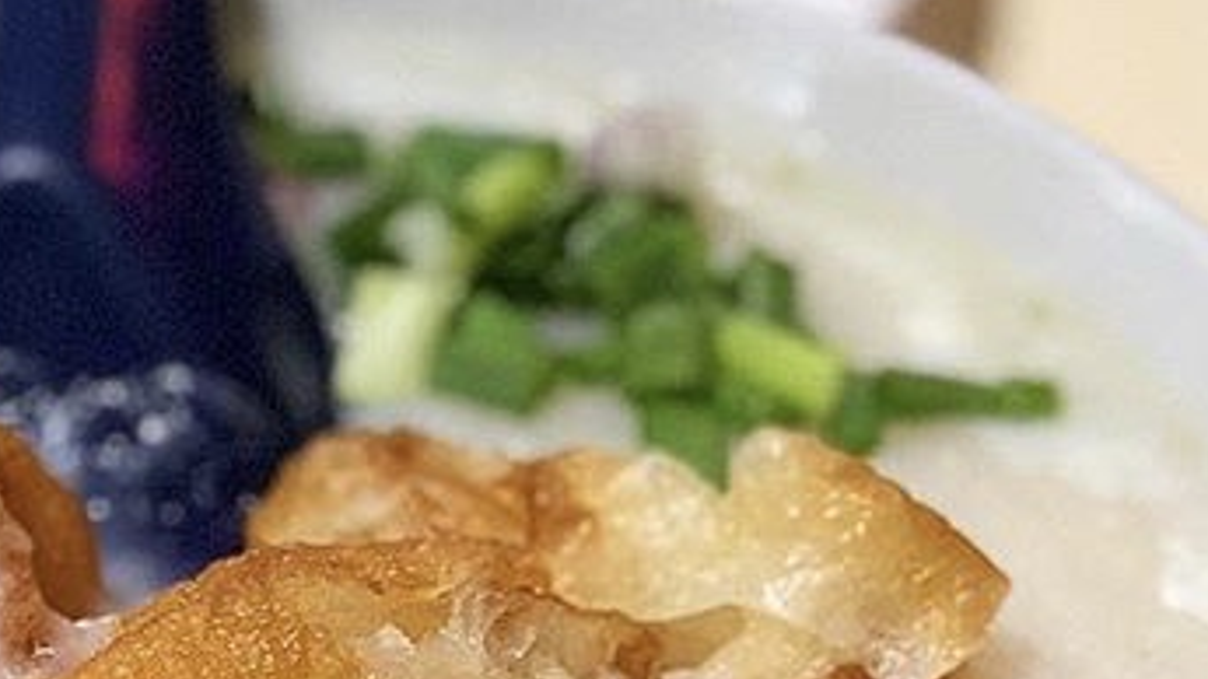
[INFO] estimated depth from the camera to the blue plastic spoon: 39 centimetres
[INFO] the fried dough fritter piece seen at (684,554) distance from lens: 34 centimetres
